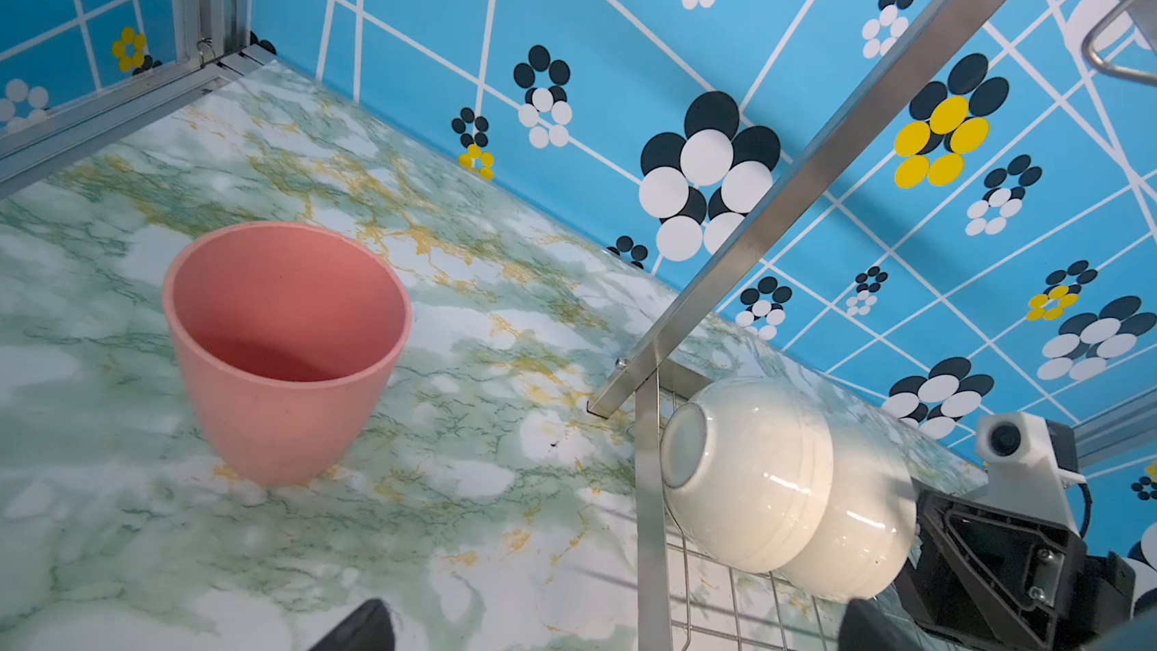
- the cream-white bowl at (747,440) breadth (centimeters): 10.8
